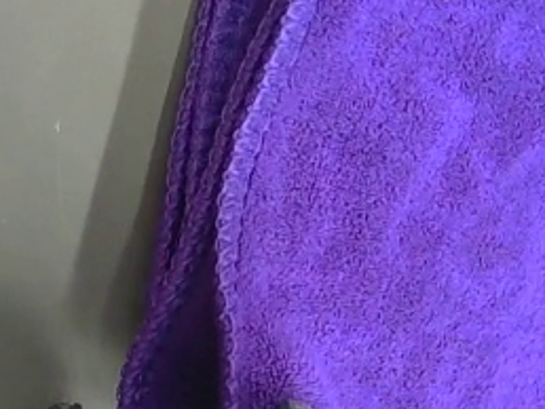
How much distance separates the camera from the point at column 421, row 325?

around 18.7 cm

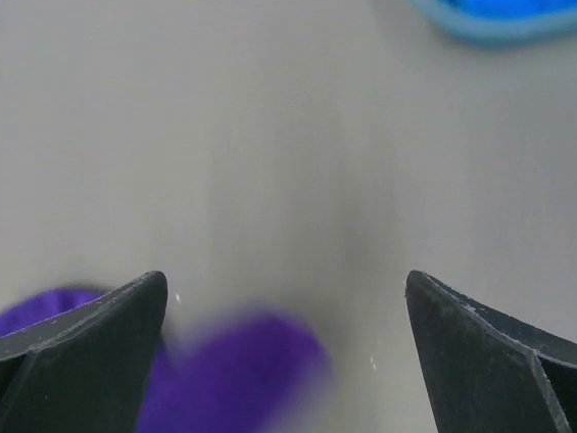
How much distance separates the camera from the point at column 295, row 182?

around 34.8 cm

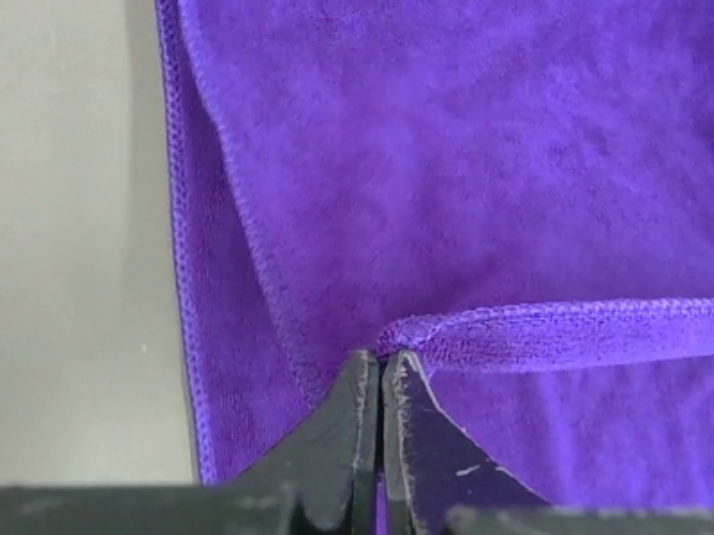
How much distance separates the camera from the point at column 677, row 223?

around 32.9 cm

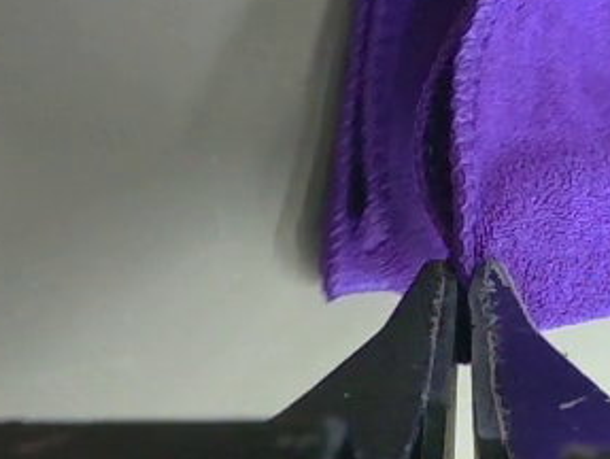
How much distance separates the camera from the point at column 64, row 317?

around 15.0 cm

